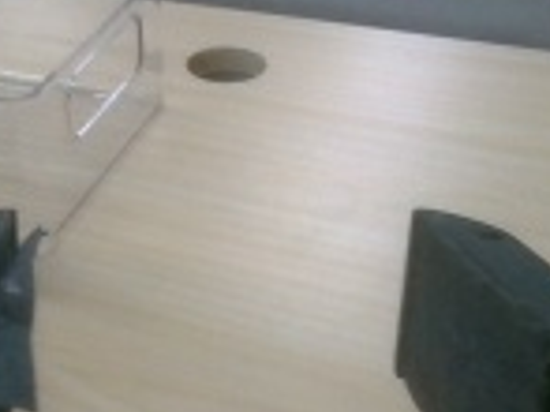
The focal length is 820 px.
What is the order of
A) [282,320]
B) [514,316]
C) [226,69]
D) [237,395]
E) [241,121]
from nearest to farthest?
[514,316], [237,395], [282,320], [241,121], [226,69]

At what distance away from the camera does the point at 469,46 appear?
0.55 metres

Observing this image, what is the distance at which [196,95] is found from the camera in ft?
1.57

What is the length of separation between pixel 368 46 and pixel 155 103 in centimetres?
16.2

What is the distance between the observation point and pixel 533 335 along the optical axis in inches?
3.02

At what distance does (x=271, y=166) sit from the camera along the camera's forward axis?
42.1 centimetres

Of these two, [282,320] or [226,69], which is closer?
[282,320]

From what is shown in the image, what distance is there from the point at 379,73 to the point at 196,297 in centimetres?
22.8

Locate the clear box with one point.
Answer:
[72,69]

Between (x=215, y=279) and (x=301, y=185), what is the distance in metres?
0.08

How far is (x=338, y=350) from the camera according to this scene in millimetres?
321

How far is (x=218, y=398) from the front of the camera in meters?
0.30

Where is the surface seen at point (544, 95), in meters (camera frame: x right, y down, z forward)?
(0.151, -0.063, 0.498)

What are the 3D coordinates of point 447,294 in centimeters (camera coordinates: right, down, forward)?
(1.8, 1.0, 9.2)

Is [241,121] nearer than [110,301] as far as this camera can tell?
No

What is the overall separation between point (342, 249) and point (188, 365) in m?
0.10

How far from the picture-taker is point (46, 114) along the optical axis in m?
0.33

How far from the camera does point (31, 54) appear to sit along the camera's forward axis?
51.2cm
